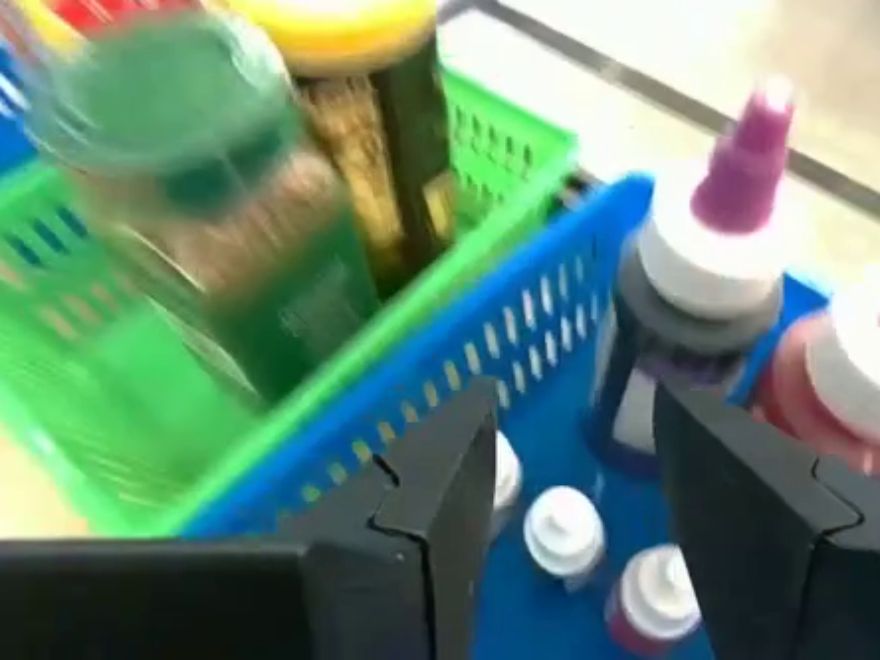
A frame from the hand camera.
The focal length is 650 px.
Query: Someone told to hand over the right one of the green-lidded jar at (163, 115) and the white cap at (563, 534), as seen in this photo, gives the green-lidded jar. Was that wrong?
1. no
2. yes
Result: 2
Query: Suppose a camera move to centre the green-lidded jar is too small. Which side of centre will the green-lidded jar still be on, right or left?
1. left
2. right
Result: 1
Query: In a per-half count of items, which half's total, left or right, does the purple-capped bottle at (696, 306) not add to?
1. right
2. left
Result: 2
